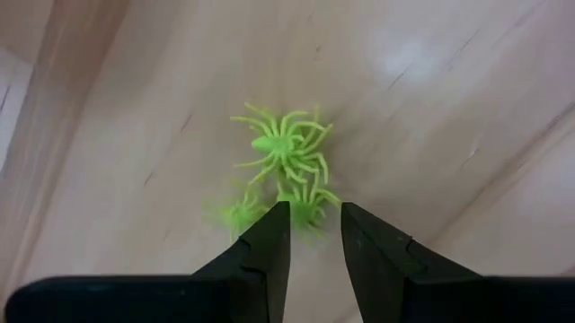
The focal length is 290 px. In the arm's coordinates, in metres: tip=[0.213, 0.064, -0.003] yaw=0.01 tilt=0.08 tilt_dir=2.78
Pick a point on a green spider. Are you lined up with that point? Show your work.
Green spider: pixel (288, 147)
Spot straight below the gripper: (316, 206)
Error right in the image ~ -0.011 m
Error up in the image ~ 0.025 m
Image right, in the arm's axes = (cos(yaw), sin(yaw)) = (cos(0.01), sin(0.01)) = (1.000, 0.010)
Image up, in the arm's axes = (-sin(yaw), cos(yaw)) = (-0.010, 1.000)
Move = error right * image right + error up * image up = -0.011 * (1.000, 0.010) + 0.025 * (-0.010, 1.000) = (-0.011, 0.025) m
Target = tip + move = (0.213, 0.064) + (-0.011, 0.025) = (0.202, 0.089) m
Length of the move = sqrt((-0.011)**2 + 0.025**2) = 0.027 m
Lined up (within 0.02 m)? 0.027 >= 0.02, so no
